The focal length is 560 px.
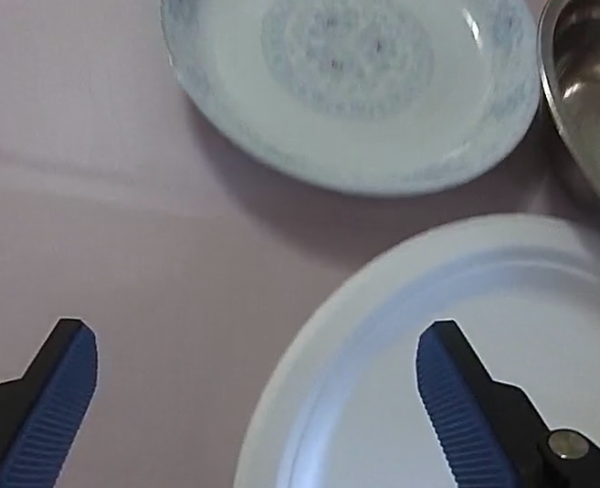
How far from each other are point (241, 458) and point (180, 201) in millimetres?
106

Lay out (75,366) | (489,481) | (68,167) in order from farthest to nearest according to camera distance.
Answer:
(68,167) > (75,366) > (489,481)

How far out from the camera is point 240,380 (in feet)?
0.685

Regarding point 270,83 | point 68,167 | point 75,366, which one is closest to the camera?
point 75,366

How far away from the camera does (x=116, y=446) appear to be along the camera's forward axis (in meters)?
0.195

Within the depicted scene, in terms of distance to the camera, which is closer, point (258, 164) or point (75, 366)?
point (75, 366)

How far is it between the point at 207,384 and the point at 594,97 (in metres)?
0.240

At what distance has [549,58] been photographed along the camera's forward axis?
21.2 cm

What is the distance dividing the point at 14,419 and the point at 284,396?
0.119m

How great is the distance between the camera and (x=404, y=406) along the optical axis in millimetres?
211

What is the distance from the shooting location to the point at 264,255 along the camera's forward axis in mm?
225

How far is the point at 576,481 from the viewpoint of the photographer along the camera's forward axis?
7.1 centimetres

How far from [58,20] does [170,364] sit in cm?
17.8

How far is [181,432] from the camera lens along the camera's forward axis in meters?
0.200

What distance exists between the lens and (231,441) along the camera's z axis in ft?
0.659

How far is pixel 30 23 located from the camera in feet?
0.804

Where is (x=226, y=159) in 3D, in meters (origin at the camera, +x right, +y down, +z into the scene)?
(-0.031, -0.036, 0.236)

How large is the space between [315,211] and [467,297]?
0.239ft

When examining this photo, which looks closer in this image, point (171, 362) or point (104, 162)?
point (171, 362)

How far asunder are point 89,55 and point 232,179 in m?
0.095

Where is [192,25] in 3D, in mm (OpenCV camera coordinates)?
(-48, -99, 238)

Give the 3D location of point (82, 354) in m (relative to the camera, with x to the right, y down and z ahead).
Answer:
(-0.043, 0.023, 0.106)

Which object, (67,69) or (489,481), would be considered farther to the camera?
(67,69)
